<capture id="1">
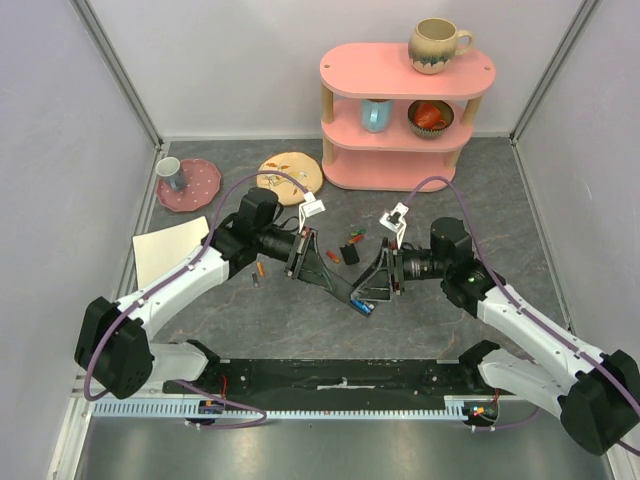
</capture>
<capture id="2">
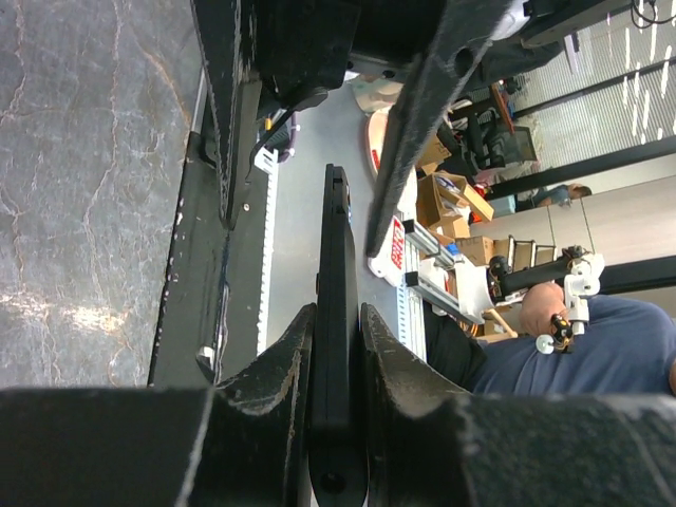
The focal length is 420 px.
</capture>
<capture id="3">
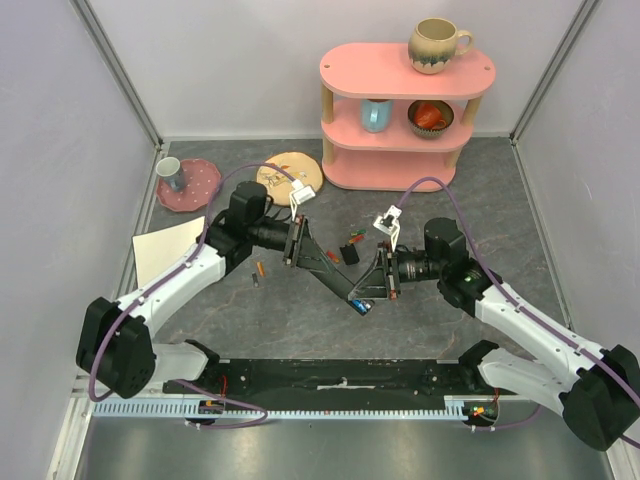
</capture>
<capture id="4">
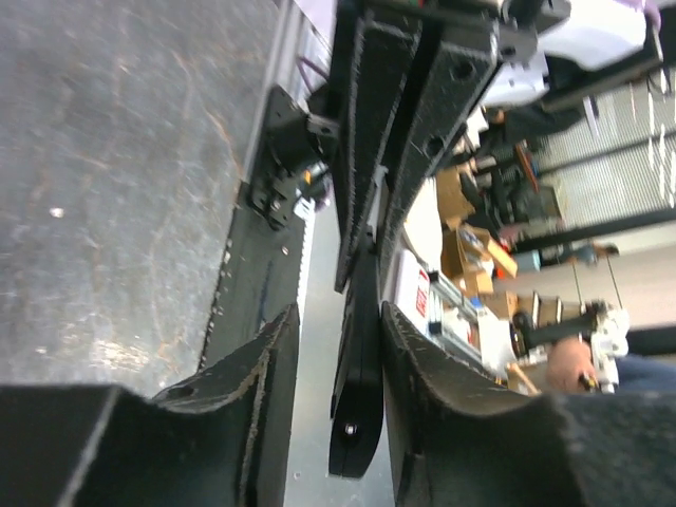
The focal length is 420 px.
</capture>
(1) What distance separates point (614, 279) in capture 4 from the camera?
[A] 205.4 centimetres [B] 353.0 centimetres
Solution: [B]
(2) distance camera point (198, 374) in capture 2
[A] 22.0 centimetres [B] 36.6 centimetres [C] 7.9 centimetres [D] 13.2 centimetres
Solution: [B]
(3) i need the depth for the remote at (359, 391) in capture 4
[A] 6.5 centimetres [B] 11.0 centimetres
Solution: [B]
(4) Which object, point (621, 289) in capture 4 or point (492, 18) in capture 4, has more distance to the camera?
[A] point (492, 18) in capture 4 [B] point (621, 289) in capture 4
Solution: [B]
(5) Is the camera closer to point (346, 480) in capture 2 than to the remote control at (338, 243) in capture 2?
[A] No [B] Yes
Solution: [B]
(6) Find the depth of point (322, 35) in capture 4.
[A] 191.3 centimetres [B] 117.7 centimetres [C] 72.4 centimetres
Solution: [C]
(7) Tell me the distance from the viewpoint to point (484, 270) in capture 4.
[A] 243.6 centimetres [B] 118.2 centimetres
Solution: [A]
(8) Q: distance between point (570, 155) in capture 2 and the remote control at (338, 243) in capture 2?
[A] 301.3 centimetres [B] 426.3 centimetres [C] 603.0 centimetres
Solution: [B]
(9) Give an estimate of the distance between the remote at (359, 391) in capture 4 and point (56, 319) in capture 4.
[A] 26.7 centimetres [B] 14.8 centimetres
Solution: [A]
